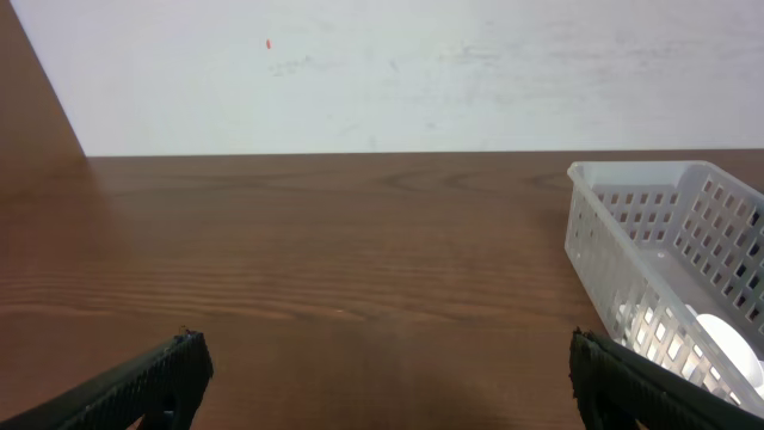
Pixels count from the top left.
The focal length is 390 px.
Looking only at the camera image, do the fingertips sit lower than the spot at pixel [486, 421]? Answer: No.
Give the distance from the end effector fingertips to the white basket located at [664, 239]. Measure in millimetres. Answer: The fingertips are 401mm from the white basket located at [664, 239].
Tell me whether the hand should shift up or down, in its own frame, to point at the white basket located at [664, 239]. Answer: In the gripper frame, the vertical direction toward the white basket located at [664, 239] is down.
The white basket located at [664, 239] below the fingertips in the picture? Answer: No.
